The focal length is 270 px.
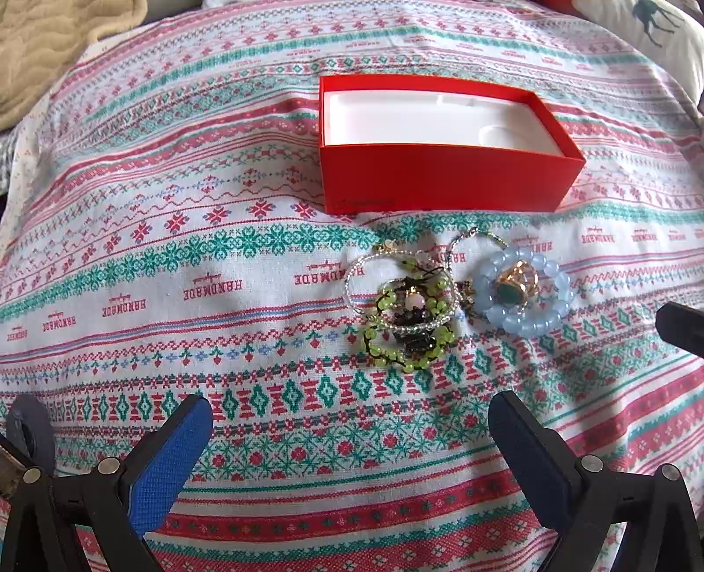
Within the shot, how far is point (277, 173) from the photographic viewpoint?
211 millimetres

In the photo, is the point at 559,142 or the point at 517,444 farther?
the point at 559,142

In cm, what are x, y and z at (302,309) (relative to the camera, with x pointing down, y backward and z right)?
(0.8, -18.0, -2.9)

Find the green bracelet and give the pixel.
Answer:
(407,326)

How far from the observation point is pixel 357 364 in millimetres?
168

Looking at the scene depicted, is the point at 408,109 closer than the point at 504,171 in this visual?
No

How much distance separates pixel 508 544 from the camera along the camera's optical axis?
0.384 ft

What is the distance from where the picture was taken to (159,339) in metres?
0.171

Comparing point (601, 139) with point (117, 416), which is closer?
point (117, 416)

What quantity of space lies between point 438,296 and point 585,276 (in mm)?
121

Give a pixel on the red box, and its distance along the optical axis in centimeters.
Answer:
(440, 176), 18.5 centimeters

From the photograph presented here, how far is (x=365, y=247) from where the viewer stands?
0.662ft

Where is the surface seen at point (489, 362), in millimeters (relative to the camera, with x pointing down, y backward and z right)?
(38, -168, 77)

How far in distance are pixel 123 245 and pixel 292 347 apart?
0.144 metres

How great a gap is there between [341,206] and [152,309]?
0.142m

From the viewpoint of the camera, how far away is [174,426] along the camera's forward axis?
82mm

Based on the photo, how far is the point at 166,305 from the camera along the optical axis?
17.9 centimetres

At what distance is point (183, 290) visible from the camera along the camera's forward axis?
7.15 inches

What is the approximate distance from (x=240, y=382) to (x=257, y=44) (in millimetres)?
403
